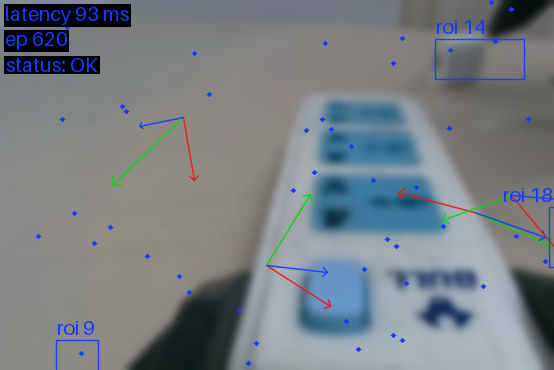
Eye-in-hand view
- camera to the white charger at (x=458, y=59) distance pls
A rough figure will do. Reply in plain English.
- 35 cm, roughly.
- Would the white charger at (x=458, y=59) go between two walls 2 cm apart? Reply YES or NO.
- NO
